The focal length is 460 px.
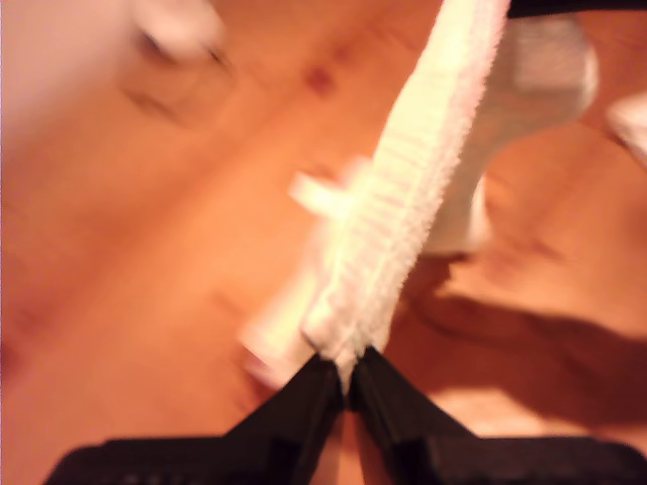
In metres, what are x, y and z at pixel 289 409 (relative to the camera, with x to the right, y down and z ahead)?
(-0.009, 0.031, 0.089)

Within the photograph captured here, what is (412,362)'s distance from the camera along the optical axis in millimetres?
365

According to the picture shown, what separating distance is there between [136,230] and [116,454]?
389mm

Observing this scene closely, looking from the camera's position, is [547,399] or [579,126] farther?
[579,126]

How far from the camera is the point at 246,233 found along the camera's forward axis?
0.411m

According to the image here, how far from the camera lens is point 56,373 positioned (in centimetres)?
36.1

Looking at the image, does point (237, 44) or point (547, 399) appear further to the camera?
point (237, 44)

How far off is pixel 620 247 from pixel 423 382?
0.214 metres

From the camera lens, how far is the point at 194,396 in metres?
0.354

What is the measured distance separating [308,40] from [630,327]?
42.2cm

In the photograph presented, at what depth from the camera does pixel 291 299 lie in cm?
38.3

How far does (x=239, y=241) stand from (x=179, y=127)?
0.146 meters

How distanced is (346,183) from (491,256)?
0.147 m

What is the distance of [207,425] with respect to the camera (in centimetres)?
34.5

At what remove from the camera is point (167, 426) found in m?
0.345

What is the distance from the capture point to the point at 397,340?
37.2 cm

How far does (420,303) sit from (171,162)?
0.271 meters

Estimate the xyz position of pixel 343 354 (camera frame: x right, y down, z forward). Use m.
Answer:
(0.002, 0.025, 0.113)

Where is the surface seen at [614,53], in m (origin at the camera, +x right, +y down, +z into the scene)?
(0.298, -0.213, 0.490)

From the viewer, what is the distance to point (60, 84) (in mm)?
489
